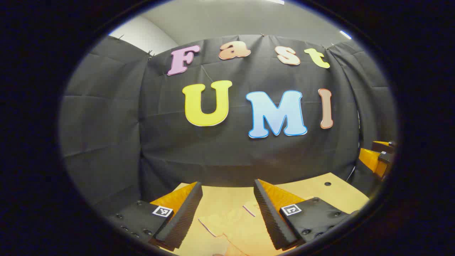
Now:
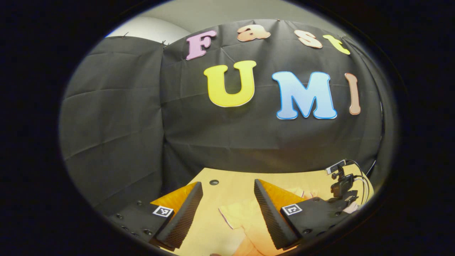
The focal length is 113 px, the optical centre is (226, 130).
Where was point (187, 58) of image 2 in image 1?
[169, 73]
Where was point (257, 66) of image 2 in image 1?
[233, 86]
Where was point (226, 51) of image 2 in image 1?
[206, 69]
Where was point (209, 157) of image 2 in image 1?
[184, 173]
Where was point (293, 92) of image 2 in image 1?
[265, 112]
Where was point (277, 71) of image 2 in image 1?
[251, 91]
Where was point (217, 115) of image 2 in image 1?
[192, 133]
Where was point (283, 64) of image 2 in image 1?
[259, 83]
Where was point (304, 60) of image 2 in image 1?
[279, 79]
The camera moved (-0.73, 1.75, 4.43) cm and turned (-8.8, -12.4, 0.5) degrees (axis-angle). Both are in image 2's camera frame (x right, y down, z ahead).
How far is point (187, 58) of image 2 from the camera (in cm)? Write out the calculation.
In image 1: (169, 73)
Lens distortion: too large to triangulate
Depth ≈ 81.2 cm
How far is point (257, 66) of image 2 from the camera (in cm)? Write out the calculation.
In image 1: (233, 86)
Lens distortion: too large to triangulate
Depth ≈ 64.5 cm
